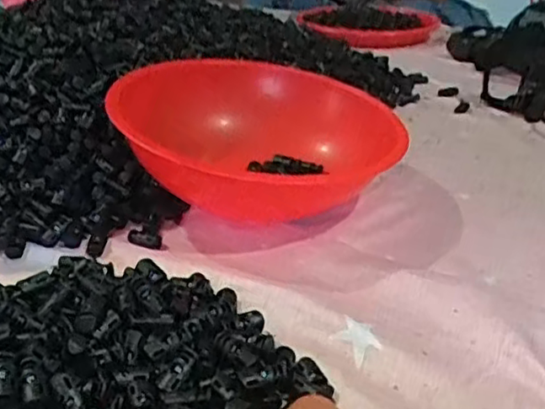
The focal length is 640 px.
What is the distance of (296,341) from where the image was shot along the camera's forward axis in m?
0.400

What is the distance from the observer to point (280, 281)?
0.449m

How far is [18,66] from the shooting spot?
0.583 metres

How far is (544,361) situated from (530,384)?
2.6 centimetres

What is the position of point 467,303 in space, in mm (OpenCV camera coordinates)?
(127, 65, 430)

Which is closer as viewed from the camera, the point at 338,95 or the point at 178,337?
the point at 178,337

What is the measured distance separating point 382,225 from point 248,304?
16.0cm

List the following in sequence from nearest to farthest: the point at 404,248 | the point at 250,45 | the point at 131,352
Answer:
the point at 131,352, the point at 404,248, the point at 250,45

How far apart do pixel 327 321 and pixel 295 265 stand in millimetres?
69

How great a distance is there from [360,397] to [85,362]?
0.152 metres

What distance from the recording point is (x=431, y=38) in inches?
41.18

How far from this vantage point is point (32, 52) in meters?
0.605

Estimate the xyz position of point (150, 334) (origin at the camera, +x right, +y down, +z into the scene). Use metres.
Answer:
(-0.069, 0.074, 0.362)

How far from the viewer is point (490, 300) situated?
0.436 metres

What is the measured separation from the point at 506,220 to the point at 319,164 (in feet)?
0.538

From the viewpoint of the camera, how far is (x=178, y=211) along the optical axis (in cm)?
51.8

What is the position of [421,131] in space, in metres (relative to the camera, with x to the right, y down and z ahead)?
(0.163, -0.080, 0.715)

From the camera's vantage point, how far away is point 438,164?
0.640 meters

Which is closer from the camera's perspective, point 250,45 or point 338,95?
point 338,95

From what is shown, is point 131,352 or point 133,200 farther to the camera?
point 133,200

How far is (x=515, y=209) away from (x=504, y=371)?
0.214m

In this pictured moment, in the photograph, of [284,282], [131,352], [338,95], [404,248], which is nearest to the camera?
[131,352]

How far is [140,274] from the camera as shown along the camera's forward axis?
0.394m
